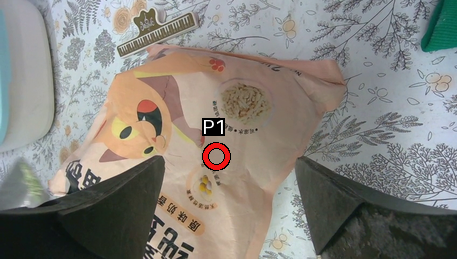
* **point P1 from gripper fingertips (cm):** 3
